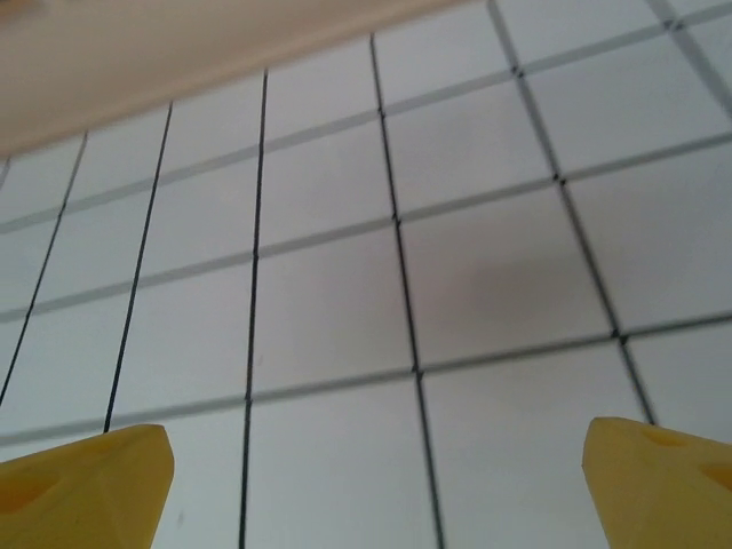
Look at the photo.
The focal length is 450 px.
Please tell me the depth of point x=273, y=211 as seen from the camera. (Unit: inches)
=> approximately 12.7 in
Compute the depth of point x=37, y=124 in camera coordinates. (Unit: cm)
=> approximately 46.8 cm
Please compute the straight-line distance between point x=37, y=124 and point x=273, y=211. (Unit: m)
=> approximately 0.333 m
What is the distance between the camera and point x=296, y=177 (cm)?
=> approximately 33.2 cm
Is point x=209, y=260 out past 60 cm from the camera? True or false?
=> false
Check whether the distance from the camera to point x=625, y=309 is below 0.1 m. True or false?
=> false
